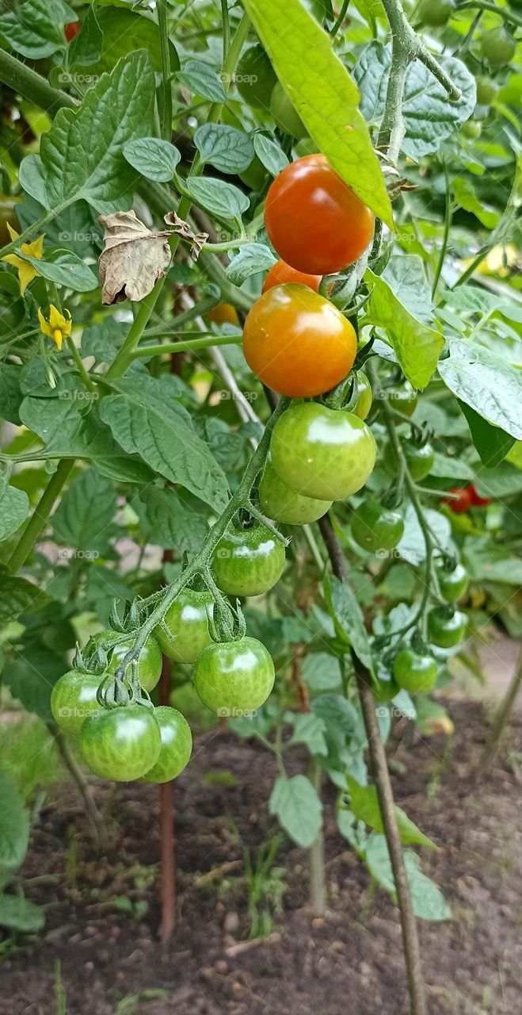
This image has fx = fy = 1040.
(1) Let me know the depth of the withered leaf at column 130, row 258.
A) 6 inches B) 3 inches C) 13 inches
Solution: C) 13 inches
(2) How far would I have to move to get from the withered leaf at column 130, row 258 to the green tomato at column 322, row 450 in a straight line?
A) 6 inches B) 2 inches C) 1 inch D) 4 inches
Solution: D) 4 inches
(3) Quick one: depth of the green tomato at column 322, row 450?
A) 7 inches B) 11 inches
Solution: B) 11 inches
